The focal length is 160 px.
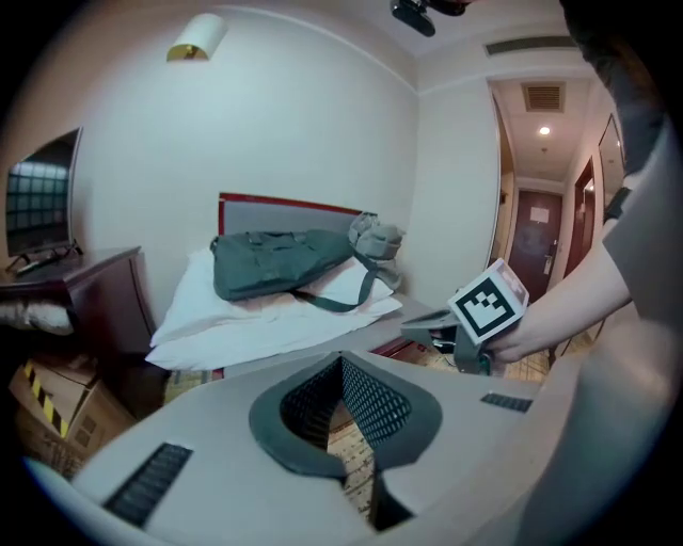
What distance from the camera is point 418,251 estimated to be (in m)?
1.26

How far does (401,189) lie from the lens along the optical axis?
112.9 cm

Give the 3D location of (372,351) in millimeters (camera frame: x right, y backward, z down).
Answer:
(112, -447, 239)

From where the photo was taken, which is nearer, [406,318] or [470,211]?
[406,318]

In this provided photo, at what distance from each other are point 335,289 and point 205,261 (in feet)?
1.50

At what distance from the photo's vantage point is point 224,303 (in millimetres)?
396

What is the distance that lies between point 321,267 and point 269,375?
44.7 cm

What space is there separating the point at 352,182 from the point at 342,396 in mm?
1013

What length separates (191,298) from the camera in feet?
1.16

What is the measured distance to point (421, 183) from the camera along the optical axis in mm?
1161

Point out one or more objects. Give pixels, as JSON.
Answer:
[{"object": "screen", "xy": [42, 196]}]

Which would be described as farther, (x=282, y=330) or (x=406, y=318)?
(x=406, y=318)

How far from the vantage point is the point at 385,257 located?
2.471ft

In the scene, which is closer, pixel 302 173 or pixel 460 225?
pixel 302 173

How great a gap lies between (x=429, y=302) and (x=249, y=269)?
130.4 centimetres

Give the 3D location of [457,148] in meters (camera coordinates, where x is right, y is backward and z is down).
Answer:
(0.909, -0.862, -0.915)

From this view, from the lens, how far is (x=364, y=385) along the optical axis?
75 millimetres

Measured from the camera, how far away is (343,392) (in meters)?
0.09
